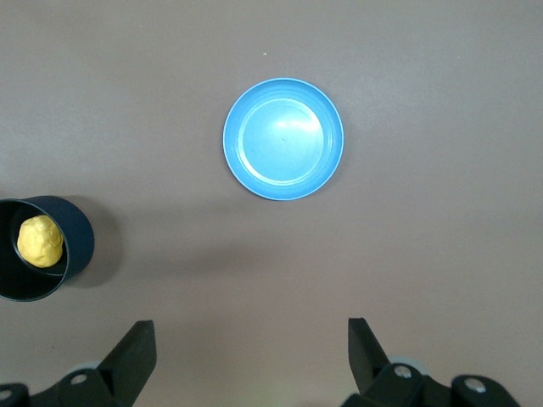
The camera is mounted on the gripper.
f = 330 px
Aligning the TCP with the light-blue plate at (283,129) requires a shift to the right.
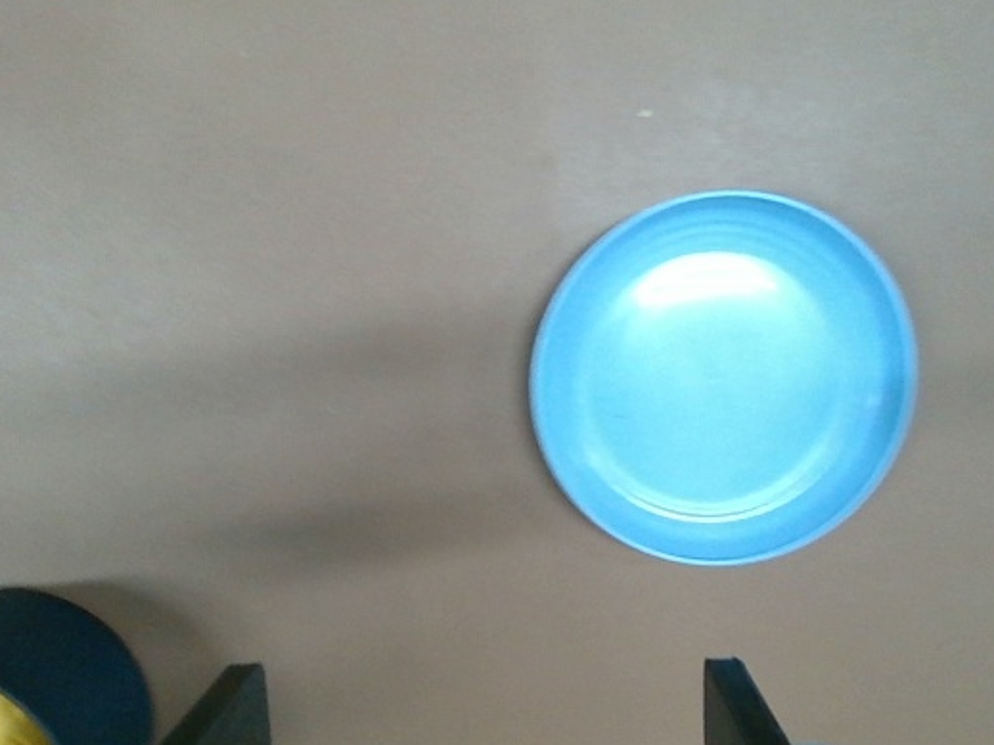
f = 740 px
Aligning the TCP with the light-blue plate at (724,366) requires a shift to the right.
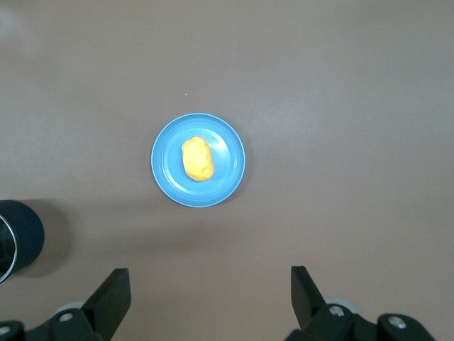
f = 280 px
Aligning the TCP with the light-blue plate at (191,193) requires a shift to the left.
